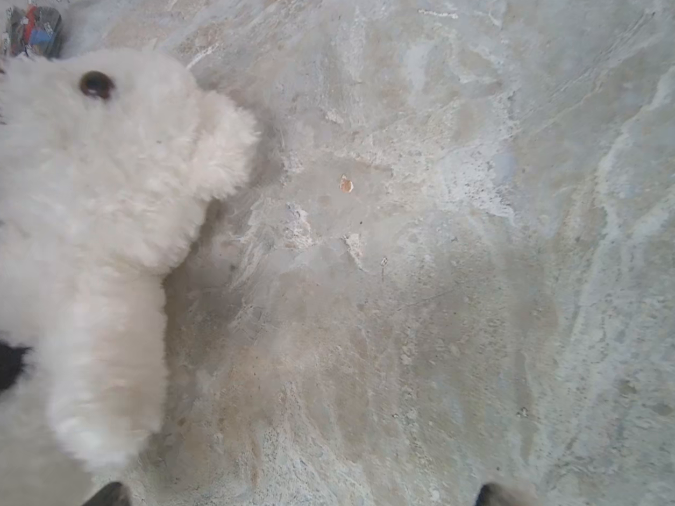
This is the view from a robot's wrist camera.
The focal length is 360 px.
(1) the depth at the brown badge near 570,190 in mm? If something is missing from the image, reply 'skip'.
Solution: skip
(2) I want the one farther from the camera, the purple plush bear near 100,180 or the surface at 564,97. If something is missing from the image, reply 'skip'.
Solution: skip
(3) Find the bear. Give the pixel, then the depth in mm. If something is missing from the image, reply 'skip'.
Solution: 89,191, 170 mm
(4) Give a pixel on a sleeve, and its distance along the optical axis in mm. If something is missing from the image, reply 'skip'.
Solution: skip
